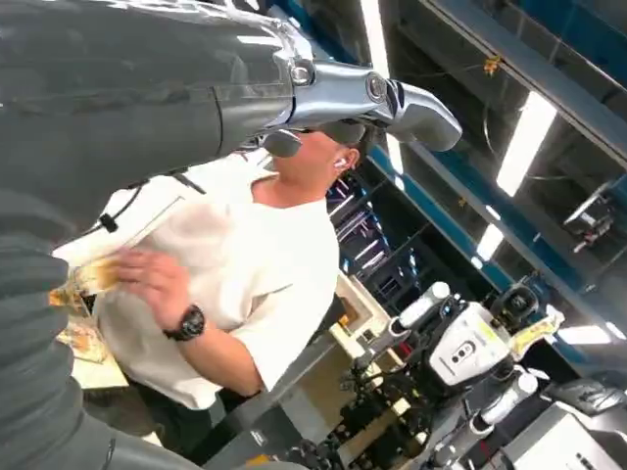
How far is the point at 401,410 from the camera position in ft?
6.897

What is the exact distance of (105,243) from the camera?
0.685 m

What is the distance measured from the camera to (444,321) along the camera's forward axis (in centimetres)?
201.4

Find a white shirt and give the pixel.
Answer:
[255, 284]

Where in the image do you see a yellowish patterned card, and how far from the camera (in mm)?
(89, 280), 692 mm

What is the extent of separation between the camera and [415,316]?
2.049 metres

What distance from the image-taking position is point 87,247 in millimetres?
665
